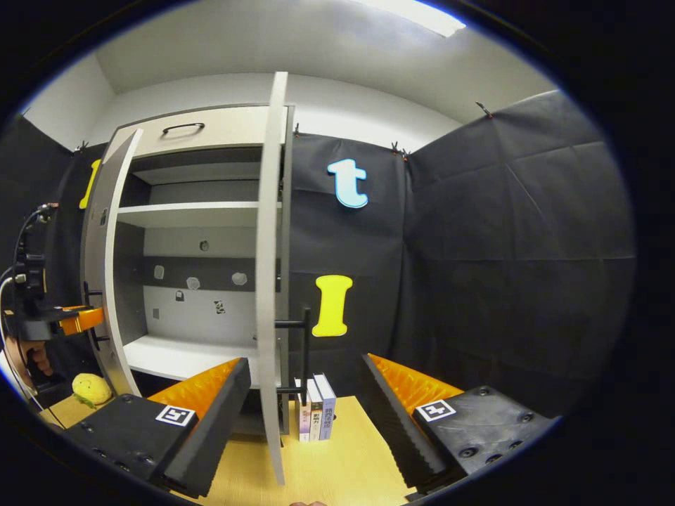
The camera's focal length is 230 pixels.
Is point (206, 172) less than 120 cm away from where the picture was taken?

Yes

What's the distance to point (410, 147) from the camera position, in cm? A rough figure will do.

133 cm

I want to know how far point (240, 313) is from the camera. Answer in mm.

700 mm

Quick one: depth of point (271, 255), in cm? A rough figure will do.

19 cm

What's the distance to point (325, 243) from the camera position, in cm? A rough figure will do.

102 cm

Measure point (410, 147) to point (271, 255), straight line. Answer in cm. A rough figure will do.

151 cm

